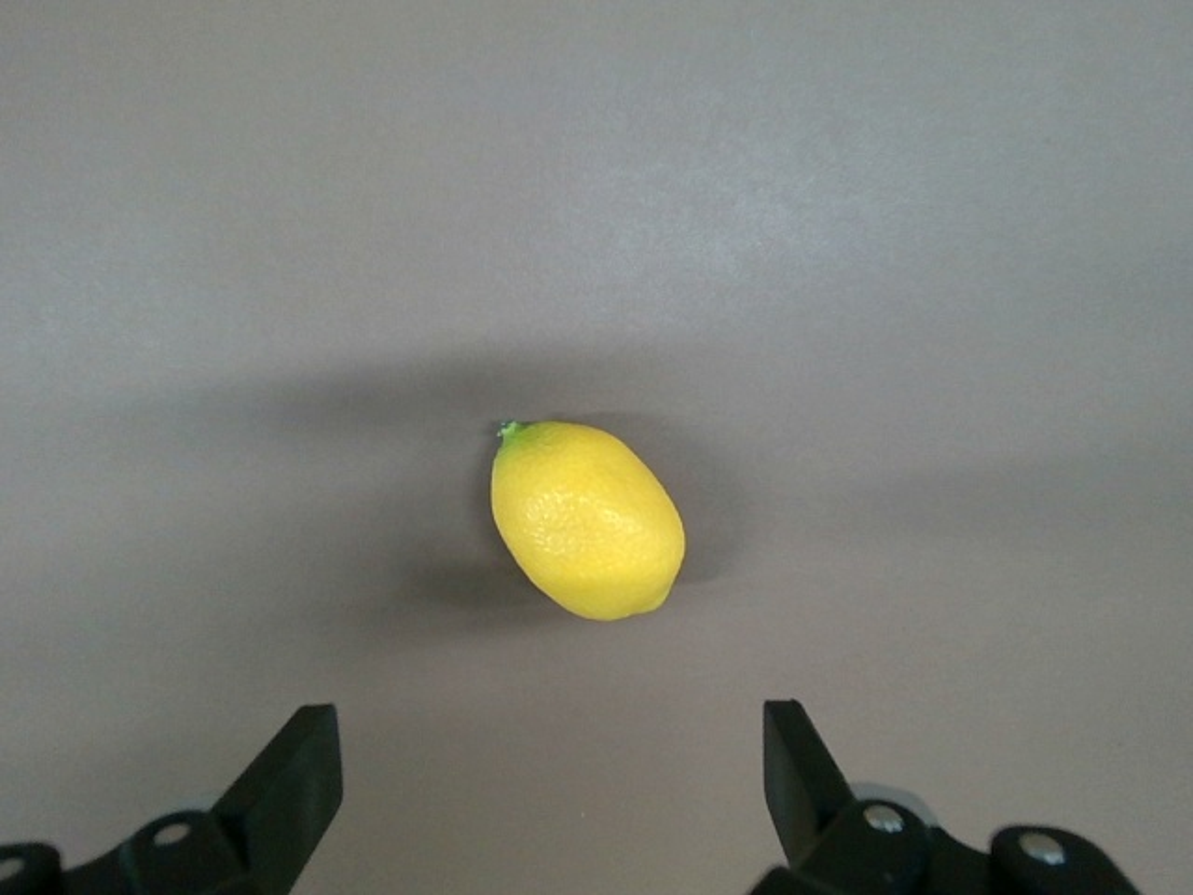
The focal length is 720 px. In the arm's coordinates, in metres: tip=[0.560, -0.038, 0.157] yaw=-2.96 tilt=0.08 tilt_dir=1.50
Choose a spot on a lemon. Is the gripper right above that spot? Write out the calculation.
Lemon: pixel (586, 517)
Going straight down, the gripper lands at: (575, 549)
Gap right in the image ≈ 0.004 m
Gap up in the image ≈ 0.012 m
Image right, in the arm's axes = (cos(yaw), sin(yaw)) = (cos(-2.96), sin(-2.96)) = (-0.984, -0.181)
Image up, in the arm's axes = (-sin(yaw), cos(yaw)) = (0.181, -0.984)
Move = gap right × image right + gap up × image up = 0.004 × (-0.984, -0.181) + 0.012 × (0.181, -0.984) = (-0.002, -0.013) m
Goal = tip + move = (0.560, -0.038) + (-0.002, -0.013) = (0.558, -0.051) m
Length of the move = √((-0.002)² + (-0.013)²) = 0.013 m
Lined up (within 0.02 m)? 0.013 < 0.02, so yes
